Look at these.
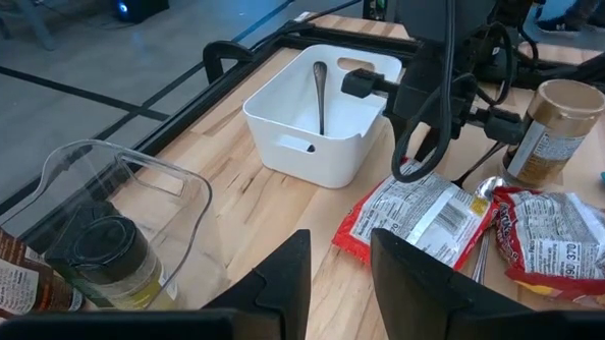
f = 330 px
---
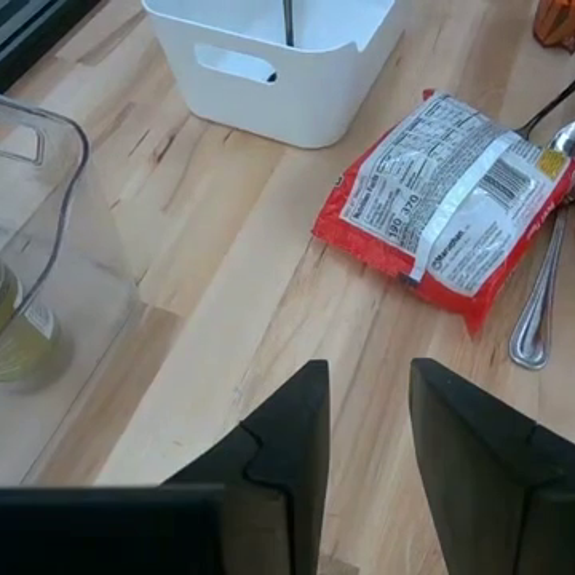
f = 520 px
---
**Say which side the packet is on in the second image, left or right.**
Right

